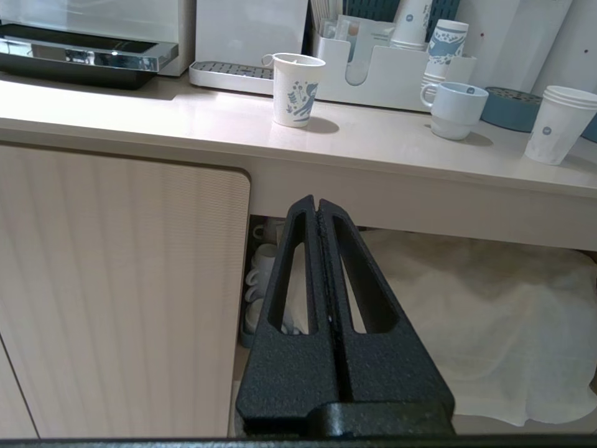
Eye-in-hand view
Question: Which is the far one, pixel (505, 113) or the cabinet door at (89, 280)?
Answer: Pixel (505, 113).

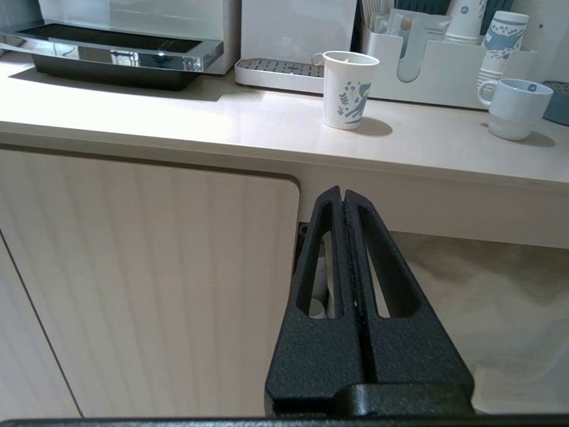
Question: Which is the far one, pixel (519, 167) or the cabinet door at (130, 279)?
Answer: The cabinet door at (130, 279).

